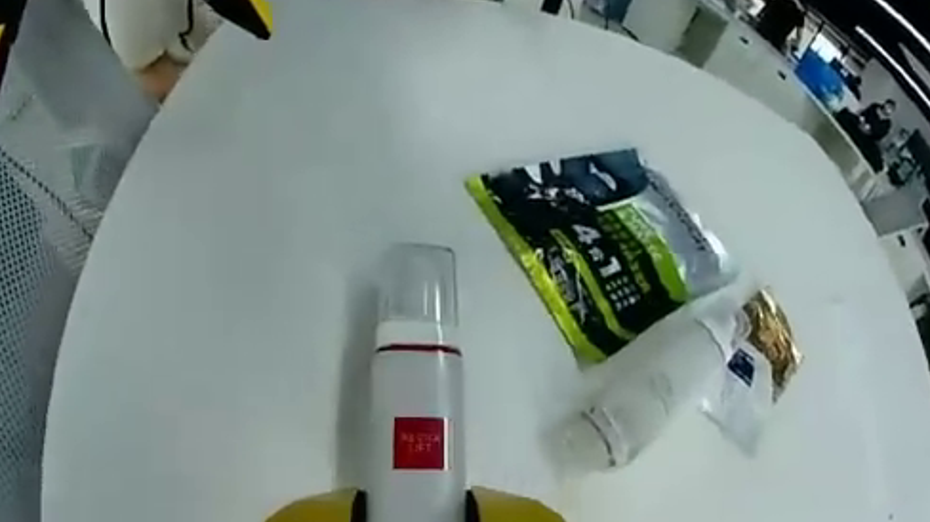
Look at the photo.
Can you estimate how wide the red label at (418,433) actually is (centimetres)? Maybe 1.4 centimetres.
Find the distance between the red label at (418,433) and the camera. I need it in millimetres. I'd say 109 millimetres.
